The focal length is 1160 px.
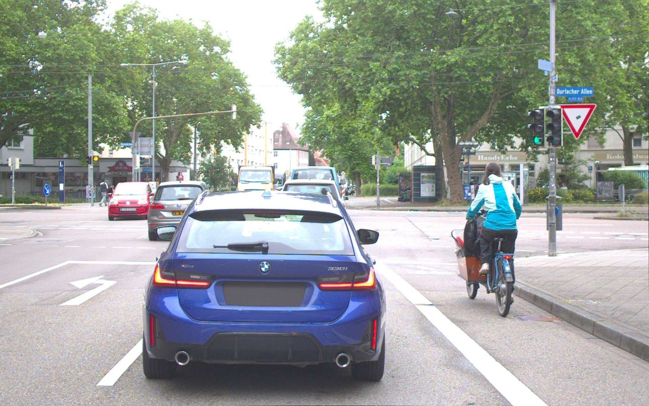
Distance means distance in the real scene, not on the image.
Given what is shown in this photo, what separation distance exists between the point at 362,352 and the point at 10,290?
10605mm

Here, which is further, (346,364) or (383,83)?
(383,83)

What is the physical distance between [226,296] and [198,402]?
0.83 metres

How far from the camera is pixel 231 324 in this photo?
7761 mm

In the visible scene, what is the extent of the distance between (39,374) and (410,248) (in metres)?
18.7

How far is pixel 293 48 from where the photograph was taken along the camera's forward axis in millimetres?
69725

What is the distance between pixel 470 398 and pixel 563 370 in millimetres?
1667

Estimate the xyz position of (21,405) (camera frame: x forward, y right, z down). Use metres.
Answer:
(7.97, -2.07, 1.41)

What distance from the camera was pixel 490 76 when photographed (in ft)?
214

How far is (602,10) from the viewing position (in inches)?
2551

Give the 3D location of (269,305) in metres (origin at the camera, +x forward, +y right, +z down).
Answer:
(7.85, -0.36, 0.71)

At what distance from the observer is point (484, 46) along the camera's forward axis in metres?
68.3

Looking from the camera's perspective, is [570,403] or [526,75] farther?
[526,75]

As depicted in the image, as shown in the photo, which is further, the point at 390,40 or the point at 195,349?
the point at 390,40

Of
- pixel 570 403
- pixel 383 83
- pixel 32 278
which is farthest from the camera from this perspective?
pixel 383 83

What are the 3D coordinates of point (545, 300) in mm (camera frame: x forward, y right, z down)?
(15088, 2910, 1311)

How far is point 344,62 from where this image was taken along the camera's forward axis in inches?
2666

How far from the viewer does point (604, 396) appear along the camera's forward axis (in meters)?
8.55

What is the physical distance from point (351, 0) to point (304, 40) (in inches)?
243

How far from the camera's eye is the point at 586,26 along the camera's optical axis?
242 ft

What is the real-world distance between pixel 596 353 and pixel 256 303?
170 inches

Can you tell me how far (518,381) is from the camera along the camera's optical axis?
9.15 meters

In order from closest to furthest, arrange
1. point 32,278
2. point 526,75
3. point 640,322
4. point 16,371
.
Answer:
point 16,371, point 640,322, point 32,278, point 526,75
